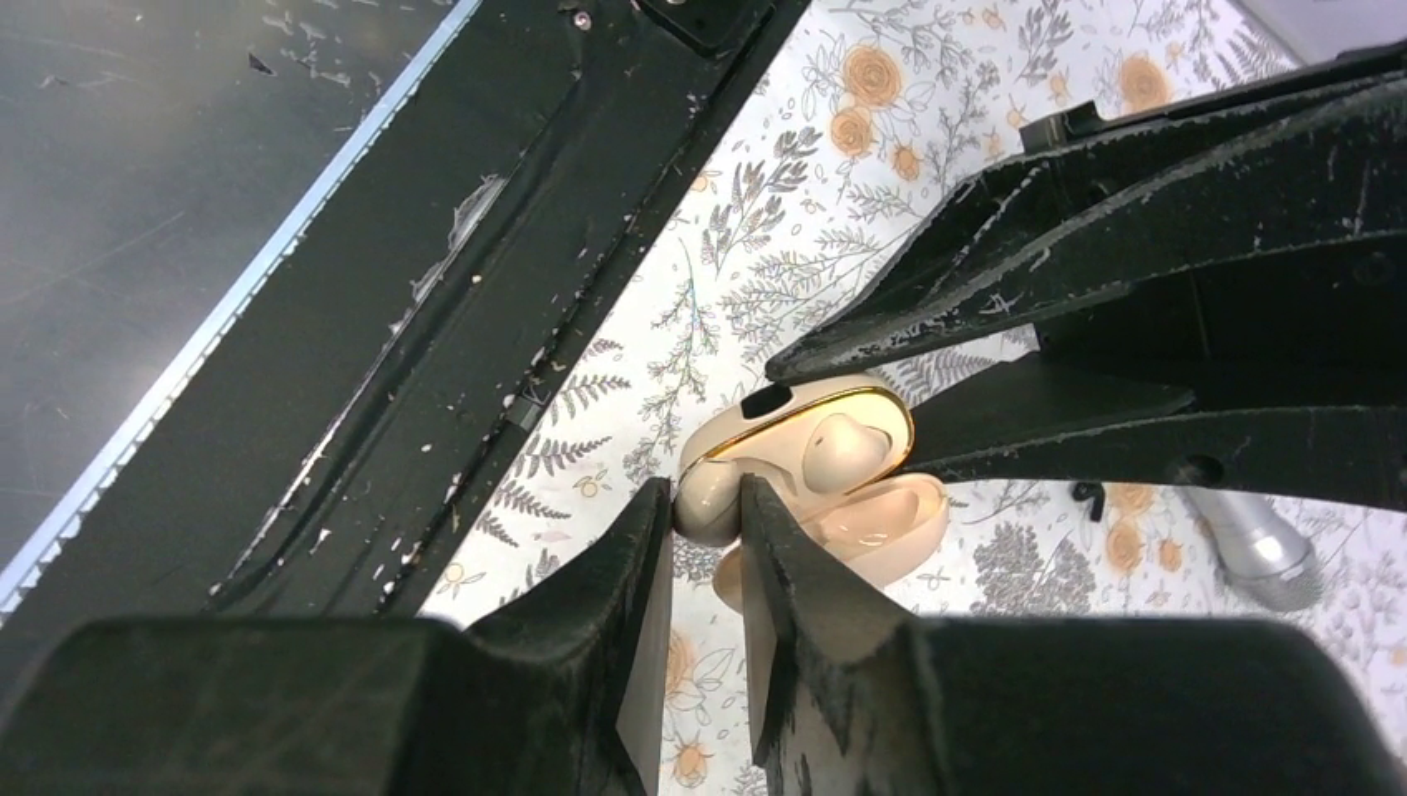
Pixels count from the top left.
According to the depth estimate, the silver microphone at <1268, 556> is forty-four centimetres from the camera.
